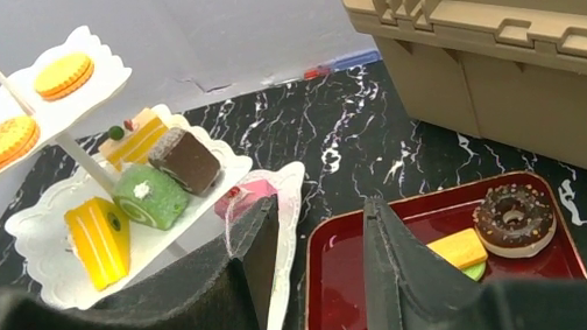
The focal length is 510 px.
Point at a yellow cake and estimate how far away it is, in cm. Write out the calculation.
Position in the image: (98, 223)
Edge pixels: (84, 203), (123, 275)
Apparent span = √((123 − 84)² + (275 − 203)²) = 82 px
Actual span ≈ 6.8 cm
Distance = focal length × actual span / apparent span = 510 × 6.8 / 82 = 42.3 cm
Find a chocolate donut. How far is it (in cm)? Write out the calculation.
Position in the image: (513, 215)
Edge pixels: (479, 230), (552, 212)
Apparent span = √((552 − 479)² + (230 − 212)²) = 75 px
Actual span ≈ 6.3 cm
Distance = focal length × actual span / apparent span = 510 × 6.3 / 75 = 42.8 cm
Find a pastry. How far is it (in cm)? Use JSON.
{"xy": [8, 141], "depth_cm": 35.0}
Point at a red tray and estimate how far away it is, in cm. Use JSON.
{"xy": [435, 213], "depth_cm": 50.7}
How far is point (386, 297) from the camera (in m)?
0.078
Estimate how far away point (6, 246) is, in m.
0.733
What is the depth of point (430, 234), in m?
0.490
